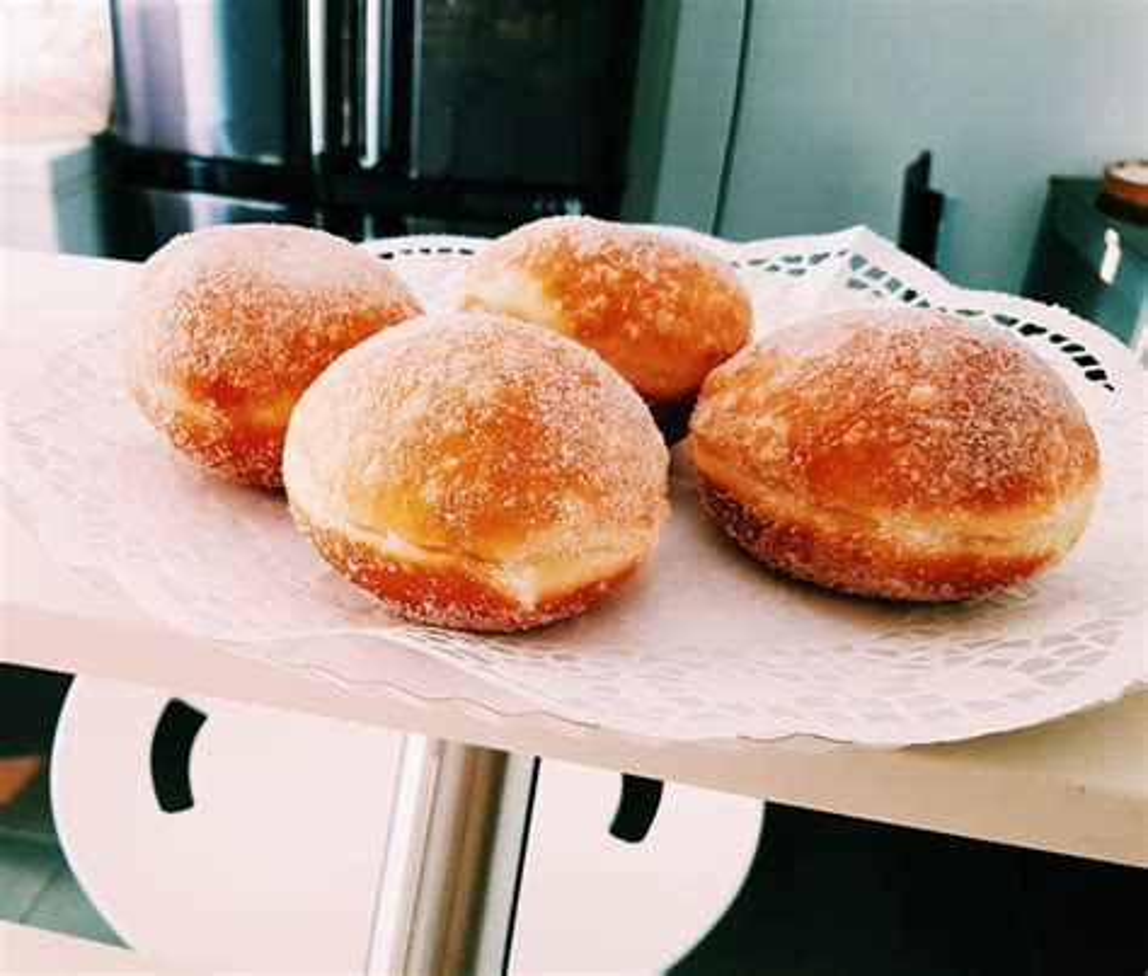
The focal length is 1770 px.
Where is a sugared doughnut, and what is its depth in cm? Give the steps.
Position in the image: (897, 454)
Opposite edges: (693, 434), (1095, 478)
Apparent span = √((1095 - 693)² + (478 - 434)²) = 404 px
True span ≈ 8.8 cm
Depth = focal length × true span / apparent span = 1770 × 8.8 / 404 = 38.6 cm
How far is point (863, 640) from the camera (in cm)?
37.0
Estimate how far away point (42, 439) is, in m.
0.403
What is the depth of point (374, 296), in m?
0.417
